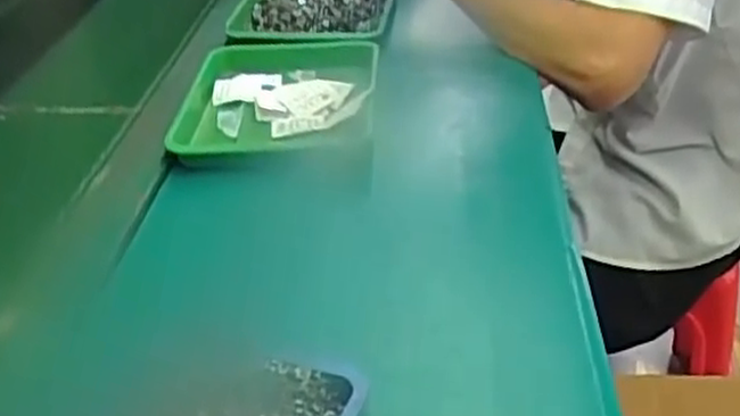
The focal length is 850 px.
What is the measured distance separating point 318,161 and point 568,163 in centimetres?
53.0

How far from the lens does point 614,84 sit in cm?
78.3

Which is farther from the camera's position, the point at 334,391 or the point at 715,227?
the point at 715,227

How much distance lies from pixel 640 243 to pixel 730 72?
223 millimetres

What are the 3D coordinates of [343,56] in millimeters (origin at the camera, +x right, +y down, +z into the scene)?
(-26, -146, 817)

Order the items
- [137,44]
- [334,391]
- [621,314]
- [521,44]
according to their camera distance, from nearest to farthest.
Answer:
1. [334,391]
2. [521,44]
3. [621,314]
4. [137,44]

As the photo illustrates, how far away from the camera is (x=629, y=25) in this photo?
2.610 ft

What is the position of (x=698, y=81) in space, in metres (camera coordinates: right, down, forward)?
(0.362, -0.140, 0.939)

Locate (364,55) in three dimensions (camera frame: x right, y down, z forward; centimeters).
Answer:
(-0.5, -14.7, 81.8)

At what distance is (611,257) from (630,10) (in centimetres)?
35.2

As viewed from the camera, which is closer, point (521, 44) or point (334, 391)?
point (334, 391)

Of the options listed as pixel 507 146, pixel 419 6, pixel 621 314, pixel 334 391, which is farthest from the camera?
pixel 621 314

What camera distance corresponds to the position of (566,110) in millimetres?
1130

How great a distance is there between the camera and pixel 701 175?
1015 millimetres

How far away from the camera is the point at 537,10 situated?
81.7cm

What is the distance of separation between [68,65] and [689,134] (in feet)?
2.989

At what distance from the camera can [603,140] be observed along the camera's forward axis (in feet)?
3.561

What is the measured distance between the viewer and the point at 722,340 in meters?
1.221

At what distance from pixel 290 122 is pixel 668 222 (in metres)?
0.521

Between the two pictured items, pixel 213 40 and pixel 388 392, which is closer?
pixel 388 392

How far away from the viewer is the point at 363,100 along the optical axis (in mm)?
698

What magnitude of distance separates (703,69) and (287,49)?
0.453m

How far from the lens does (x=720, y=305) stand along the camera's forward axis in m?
1.193
